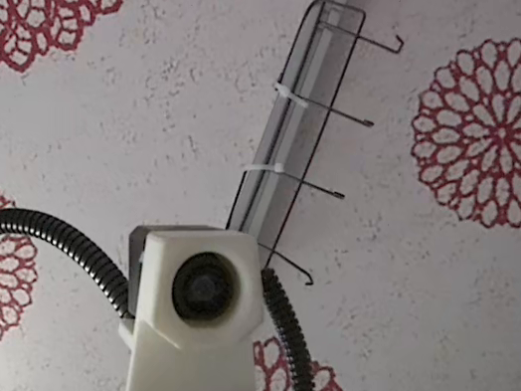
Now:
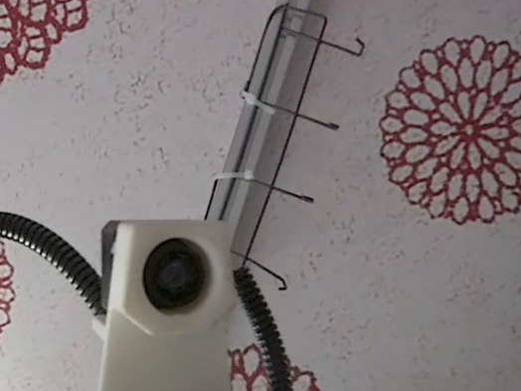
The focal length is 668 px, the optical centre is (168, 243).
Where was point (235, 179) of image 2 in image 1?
[264, 171]
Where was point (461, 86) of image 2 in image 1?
[497, 88]
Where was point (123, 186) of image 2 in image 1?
[151, 172]
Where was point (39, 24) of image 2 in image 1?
[72, 5]
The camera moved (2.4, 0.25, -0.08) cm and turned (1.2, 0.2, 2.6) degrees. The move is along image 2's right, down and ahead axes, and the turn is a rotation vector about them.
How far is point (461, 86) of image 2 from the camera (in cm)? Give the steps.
Match in image 1: (497, 88)
Lens distortion: small, but non-square pixels can throw off triangulation
Depth by eye ≈ 65.0 cm
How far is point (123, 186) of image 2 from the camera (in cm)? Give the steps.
Match in image 1: (151, 172)
Lens distortion: small
With the camera's turn undone = (151, 172) rotated by (-1.2, -0.2, -2.6) degrees = (146, 187)
Parallax in x = 146 − 123 = 23 px
Pixels from centre = 146 − 168 = -22 px
Depth = (focal length × move right − pixels from centre × move ahead) ÷ parallax = (668 × 2.4 − (-22) × (-0.08)) ÷ 23 = (1603.2 − 1.76) ÷ 23 = 1601.44 ÷ 23 = 69.6 cm
